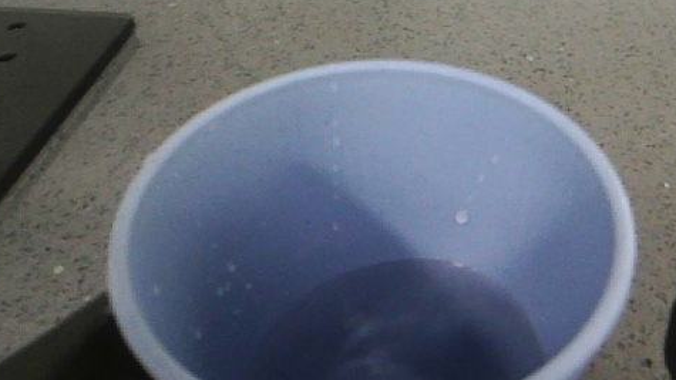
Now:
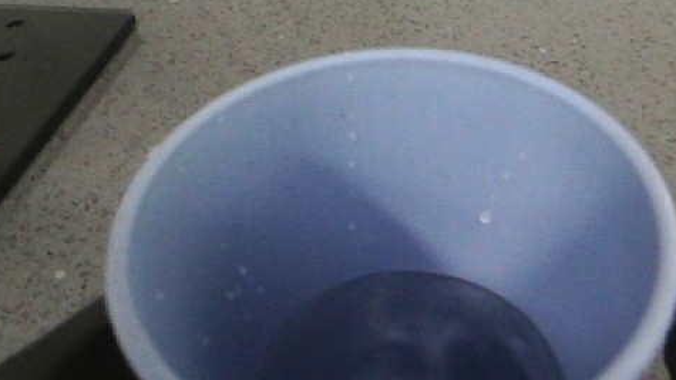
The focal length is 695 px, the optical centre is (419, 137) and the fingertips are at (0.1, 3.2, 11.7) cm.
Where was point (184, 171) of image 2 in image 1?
[178, 174]
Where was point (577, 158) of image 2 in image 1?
[544, 164]
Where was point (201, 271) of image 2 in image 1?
[194, 267]
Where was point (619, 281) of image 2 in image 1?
[581, 274]
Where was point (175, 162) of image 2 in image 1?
[170, 167]
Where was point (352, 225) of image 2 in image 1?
[336, 225]
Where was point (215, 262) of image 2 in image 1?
[207, 260]
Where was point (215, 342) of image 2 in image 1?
[206, 334]
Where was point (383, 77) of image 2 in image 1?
[365, 88]
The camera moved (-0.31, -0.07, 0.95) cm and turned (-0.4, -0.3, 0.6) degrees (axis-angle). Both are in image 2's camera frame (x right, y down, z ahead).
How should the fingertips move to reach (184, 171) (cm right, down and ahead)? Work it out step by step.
Match in image 1: (178, 174)
Lens distortion: small
Without the rotation = (178, 174) rotated by (0.4, 0.3, -0.6) degrees = (183, 172)
Parallax in x = 183 - 184 = -1 px, too small to triangulate
Depth: about 11.9 cm
Right of the camera = (x - centre x) * depth / focal length = (184 - 419) * 11.9 / 695 = -4.0 cm
Down from the camera = (y - centre y) * depth / focal length = (171 - 137) * 11.9 / 695 = 0.6 cm
From the fingertips = (right, down, depth) - fingertips = (-4.0, 0.6, 11.9) - (0.1, 3.2, 11.7) = (-4.1, -2.6, 0.2) cm
Between the fingers? no
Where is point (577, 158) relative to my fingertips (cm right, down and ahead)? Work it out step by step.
Match in image 1: (544, 164)
Lens distortion: small
Without the rotation = (544, 164) rotated by (0.4, 0.3, -0.6) degrees = (548, 158)
Parallax in x = 548 - 577 = -29 px
Pixels from centre = 548 - 419 = 129 px
Depth = (focal length * move right - pixels from centre * move ahead) / parallax = (695 * (-0.31) - 129 * 0.95) / (-29) = (-215.45 - 122.55) / (-29) = -338 / (-29) = 11.7 cm
Right of the camera = (x - centre x) * depth / focal length = (577 - 419) * 11.7 / 695 = 2.7 cm
Down from the camera = (y - centre y) * depth / focal length = (158 - 137) * 11.7 / 695 = 0.4 cm
From the fingertips = (right, down, depth) - fingertips = (2.7, 0.4, 11.7) - (0.1, 3.2, 11.7) = (2.6, -2.8, 0.0) cm
Between the fingers? no
